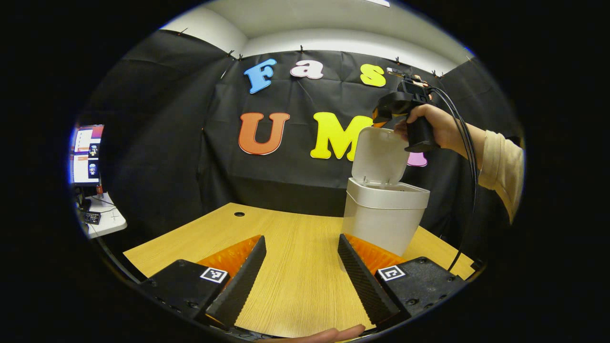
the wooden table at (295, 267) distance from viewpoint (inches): 12.7
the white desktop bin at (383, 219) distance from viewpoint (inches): 10.2
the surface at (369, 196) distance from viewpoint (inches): 10.3
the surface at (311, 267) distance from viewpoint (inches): 12.7
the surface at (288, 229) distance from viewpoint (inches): 21.4
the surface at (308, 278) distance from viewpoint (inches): 10.9
